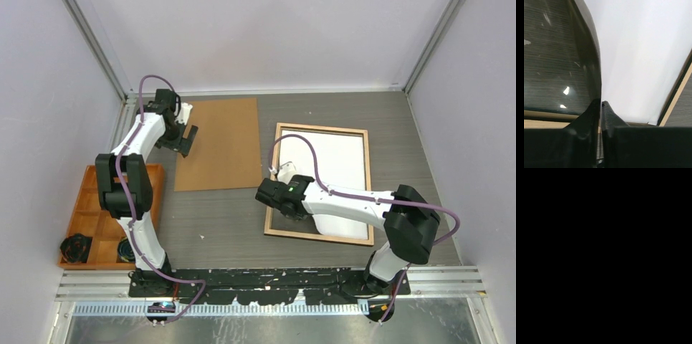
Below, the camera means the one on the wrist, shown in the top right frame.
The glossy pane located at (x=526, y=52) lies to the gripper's left.
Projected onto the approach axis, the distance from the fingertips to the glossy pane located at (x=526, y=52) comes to 2.1 in.
